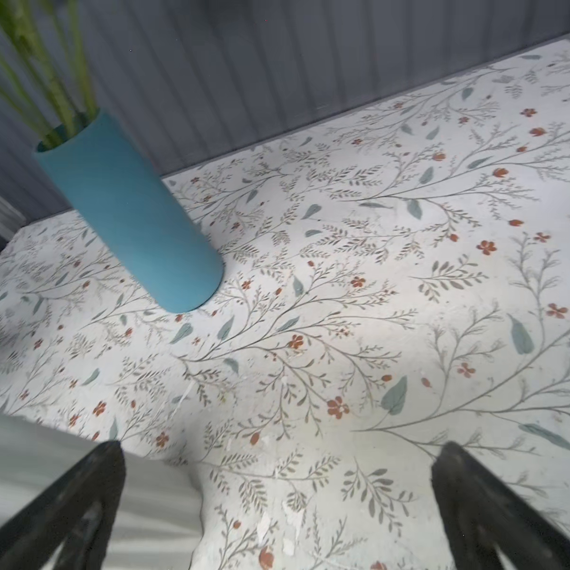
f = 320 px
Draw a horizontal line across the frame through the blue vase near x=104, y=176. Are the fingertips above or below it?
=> below
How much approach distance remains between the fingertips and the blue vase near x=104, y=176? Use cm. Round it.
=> 23
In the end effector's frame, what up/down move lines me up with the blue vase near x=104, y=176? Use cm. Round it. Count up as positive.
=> 4
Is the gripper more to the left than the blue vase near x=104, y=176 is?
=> no
